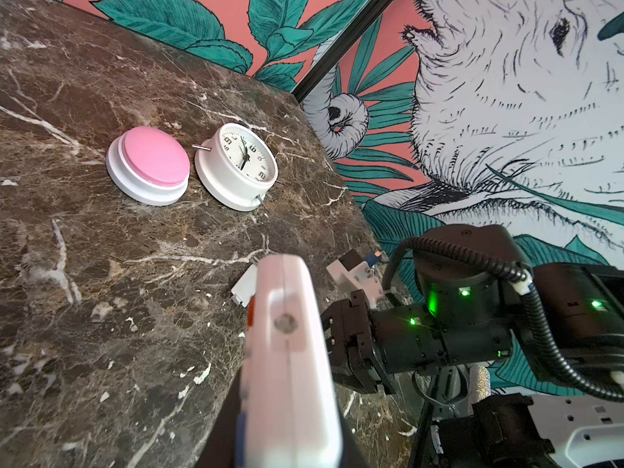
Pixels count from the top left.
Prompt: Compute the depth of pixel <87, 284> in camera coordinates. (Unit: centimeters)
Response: 20.6 cm

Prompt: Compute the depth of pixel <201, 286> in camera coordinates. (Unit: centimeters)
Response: 28.4 cm

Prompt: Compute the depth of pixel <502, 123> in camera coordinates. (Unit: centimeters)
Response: 62.5 cm

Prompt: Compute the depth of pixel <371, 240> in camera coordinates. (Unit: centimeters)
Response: 68.3 cm

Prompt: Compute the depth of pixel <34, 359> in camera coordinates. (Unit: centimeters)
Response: 16.6 cm

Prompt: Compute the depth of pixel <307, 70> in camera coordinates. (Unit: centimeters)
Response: 77.4 cm

